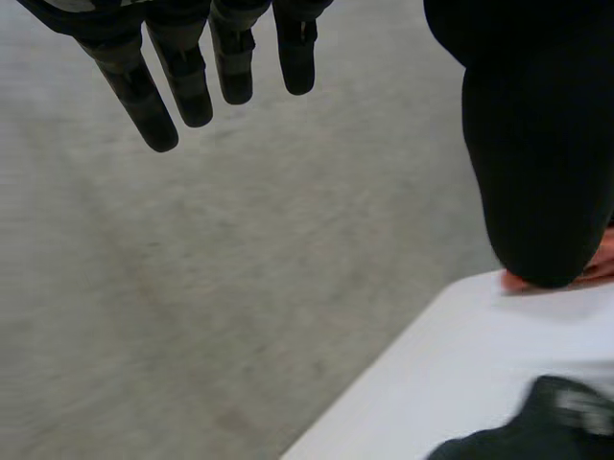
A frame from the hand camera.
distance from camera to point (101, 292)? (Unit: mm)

About 586 mm

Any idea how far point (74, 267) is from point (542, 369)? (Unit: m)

About 0.665 m

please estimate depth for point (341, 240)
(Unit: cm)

About 82.4 cm

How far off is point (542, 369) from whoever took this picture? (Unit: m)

About 0.450 m

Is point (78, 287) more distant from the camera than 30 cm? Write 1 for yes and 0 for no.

1

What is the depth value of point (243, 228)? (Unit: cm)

About 72.0 cm

